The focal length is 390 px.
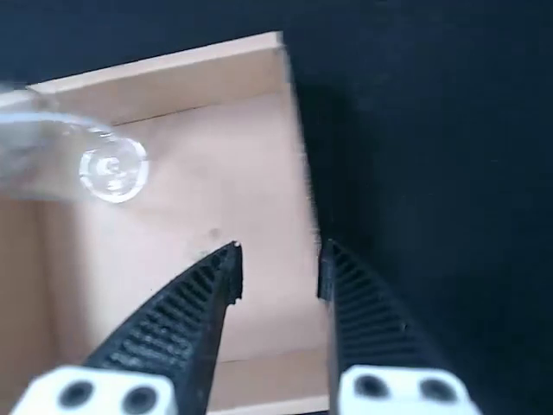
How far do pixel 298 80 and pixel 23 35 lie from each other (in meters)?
0.184

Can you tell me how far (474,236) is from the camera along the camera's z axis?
0.203m

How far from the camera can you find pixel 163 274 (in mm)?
227

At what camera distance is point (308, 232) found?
217 millimetres

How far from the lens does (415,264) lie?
20.8cm

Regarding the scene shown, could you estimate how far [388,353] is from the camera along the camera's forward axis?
0.284 ft

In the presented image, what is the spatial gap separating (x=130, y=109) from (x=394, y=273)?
16.8cm

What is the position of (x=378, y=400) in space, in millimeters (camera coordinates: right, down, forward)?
(20, 37, 74)

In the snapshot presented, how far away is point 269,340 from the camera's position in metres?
0.217

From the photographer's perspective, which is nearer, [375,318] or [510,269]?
[375,318]

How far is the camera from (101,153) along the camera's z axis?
9.15 inches

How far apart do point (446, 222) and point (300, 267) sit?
0.081 metres

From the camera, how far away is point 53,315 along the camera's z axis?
0.770 feet

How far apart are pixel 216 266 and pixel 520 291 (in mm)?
165

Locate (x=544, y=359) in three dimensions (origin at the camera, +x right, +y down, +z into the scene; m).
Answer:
(0.137, 0.079, 0.196)

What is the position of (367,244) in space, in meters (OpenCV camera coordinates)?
(0.052, 0.022, 0.212)

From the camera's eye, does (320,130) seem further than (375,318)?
Yes

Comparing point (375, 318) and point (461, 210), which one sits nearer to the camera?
point (375, 318)

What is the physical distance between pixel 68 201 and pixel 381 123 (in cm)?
18.9

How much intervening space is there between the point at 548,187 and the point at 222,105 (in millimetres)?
178

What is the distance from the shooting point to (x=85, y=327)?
23.3 cm
